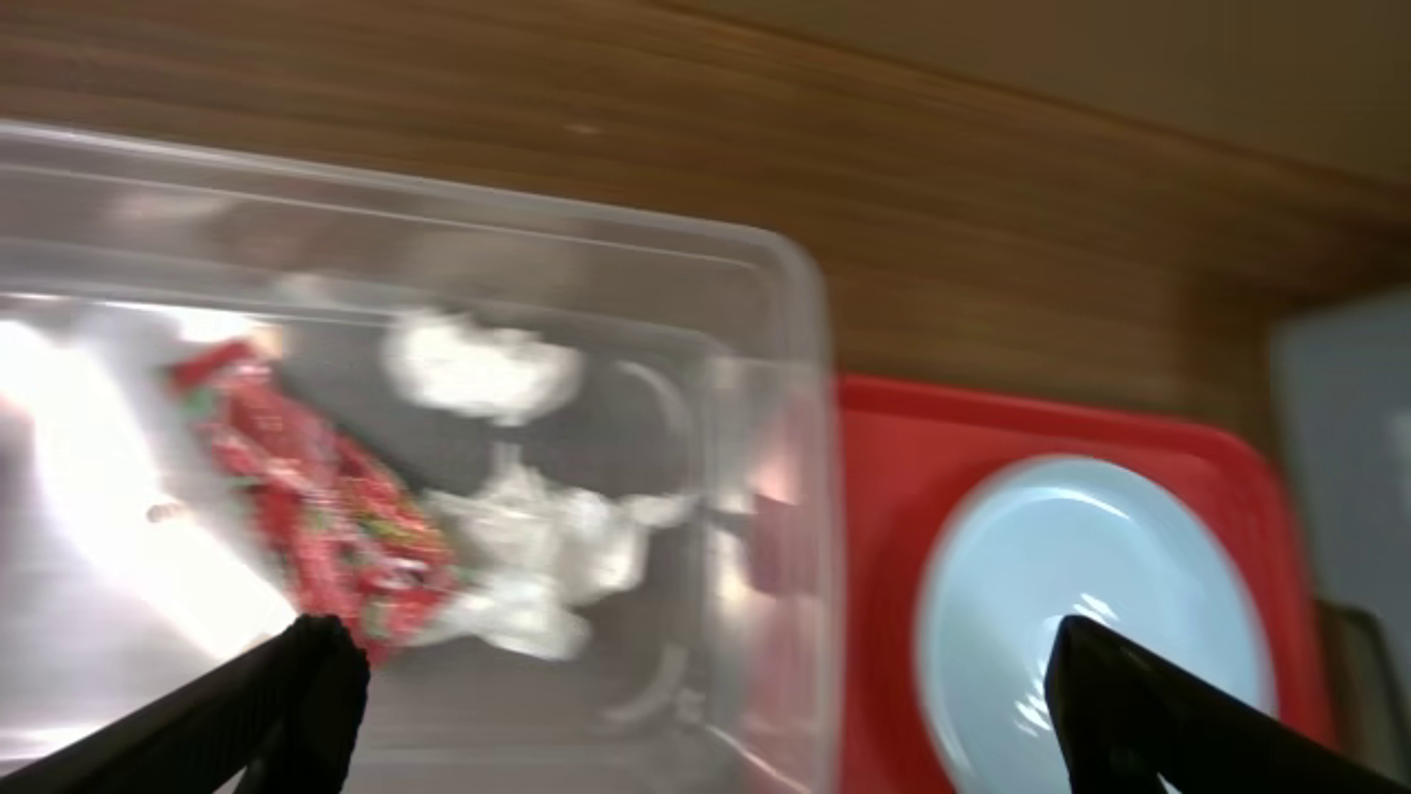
(1) From the viewpoint of someone looking back toward the camera, is the red wrapper on their right or left?
Solution: right
(2) A vertical line starts at the photo's centre and slides sideways. To cross the plate near (1070,539) before reaching a side edge, which way should it slide, left or right?
Solution: right
